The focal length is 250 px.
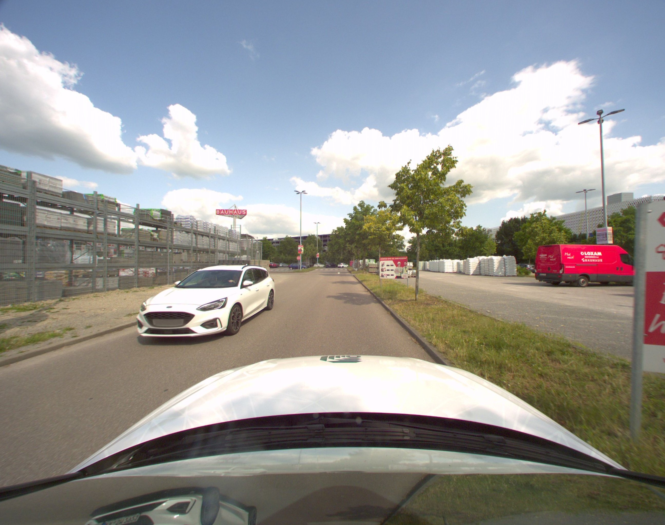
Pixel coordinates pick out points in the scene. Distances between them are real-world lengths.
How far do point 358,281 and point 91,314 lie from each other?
15.4 meters

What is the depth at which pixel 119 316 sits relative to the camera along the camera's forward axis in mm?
6817

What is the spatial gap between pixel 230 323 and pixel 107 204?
34.4 ft

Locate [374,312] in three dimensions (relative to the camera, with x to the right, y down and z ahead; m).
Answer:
(1.14, 1.54, 7.60)

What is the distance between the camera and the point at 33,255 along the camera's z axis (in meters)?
8.87

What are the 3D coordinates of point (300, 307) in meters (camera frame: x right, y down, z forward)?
(-1.24, 1.56, 8.42)

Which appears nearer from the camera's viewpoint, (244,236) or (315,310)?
(315,310)

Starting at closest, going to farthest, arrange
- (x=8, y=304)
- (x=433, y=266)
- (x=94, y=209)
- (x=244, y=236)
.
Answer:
(x=8, y=304) → (x=94, y=209) → (x=244, y=236) → (x=433, y=266)

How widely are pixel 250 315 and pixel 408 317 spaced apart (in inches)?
157

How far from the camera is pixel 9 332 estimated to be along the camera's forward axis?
5.19 meters

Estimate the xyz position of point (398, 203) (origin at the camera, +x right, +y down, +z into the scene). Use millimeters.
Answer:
(2008, -1873, 8175)

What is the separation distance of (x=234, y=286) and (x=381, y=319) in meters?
3.79

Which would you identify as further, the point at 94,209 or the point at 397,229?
the point at 397,229

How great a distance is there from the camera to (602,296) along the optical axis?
1099 centimetres

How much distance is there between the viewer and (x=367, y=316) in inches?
274

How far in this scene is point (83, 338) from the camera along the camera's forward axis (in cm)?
489

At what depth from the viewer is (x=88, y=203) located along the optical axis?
35.1 ft

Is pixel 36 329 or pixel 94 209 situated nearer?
pixel 36 329

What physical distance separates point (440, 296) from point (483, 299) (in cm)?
165

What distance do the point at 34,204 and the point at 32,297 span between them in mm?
3230

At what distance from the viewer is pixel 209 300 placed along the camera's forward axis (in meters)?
5.09

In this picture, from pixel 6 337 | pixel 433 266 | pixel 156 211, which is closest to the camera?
pixel 6 337

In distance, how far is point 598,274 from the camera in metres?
15.1
